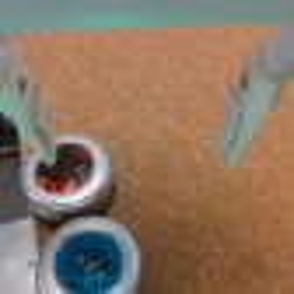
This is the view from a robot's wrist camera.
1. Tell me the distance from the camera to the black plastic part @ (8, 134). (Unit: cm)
157.2 centimeters from the camera.
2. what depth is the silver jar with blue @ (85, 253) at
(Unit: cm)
It's about 23.3 centimeters away.
